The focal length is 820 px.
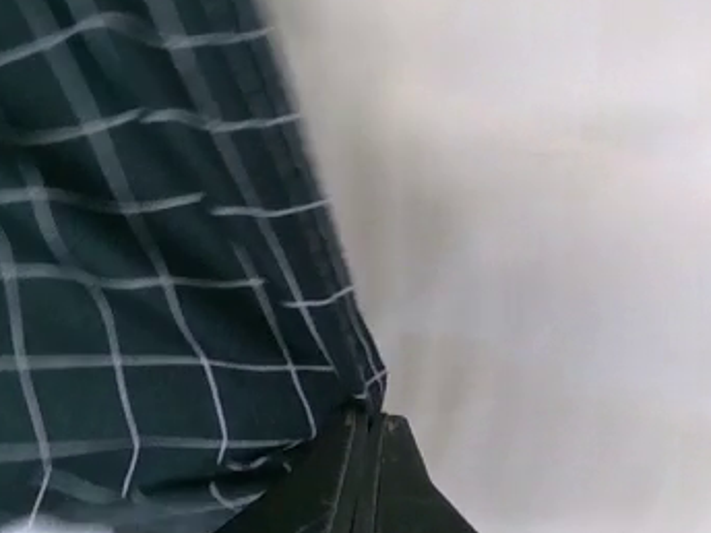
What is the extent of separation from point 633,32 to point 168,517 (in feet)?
0.673

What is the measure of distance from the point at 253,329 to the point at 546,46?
0.406ft

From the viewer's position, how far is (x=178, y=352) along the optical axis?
25.3cm

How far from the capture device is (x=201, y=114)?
0.248 meters

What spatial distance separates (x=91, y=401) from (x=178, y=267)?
1.93 inches

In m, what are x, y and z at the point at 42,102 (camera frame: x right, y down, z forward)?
(-0.090, -0.047, 0.246)

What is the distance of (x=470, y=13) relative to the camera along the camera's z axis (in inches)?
9.58

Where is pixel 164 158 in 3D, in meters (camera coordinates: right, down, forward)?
(-0.056, -0.032, 0.249)

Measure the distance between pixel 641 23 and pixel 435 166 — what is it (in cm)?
7.5

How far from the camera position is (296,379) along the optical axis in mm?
255

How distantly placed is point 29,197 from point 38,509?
9.6 cm

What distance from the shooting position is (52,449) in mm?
251

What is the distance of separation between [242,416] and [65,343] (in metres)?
0.058

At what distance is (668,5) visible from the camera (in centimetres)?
24.5

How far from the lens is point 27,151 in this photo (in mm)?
250

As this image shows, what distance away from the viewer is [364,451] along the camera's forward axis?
11.7cm

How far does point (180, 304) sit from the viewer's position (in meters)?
0.255

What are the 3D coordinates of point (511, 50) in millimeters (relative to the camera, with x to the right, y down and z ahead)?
(47, -64, 246)
